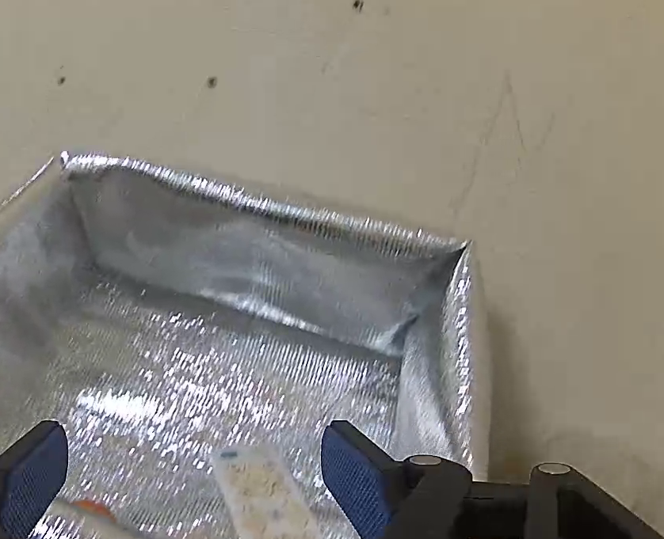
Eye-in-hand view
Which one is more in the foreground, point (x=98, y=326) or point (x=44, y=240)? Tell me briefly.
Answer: From the camera's viewpoint, the closer of point (x=98, y=326) and point (x=44, y=240) is point (x=44, y=240).
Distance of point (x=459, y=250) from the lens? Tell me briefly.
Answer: From where the picture was taken, point (x=459, y=250) is about 371 mm away.
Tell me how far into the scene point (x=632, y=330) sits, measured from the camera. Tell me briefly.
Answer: Point (x=632, y=330) has a depth from the camera of 427 mm.
